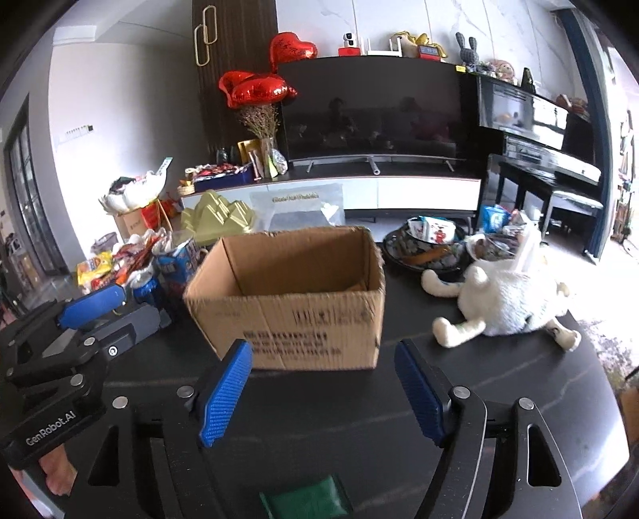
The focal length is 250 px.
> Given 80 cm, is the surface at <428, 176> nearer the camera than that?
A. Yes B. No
B
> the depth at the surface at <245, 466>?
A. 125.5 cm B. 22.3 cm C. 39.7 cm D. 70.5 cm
B
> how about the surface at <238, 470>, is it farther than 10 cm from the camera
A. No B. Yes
B
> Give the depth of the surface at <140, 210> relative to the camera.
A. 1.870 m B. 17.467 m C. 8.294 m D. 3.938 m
A
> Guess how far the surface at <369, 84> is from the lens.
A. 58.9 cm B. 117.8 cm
B
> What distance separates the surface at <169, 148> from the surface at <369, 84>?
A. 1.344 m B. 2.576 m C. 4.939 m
B
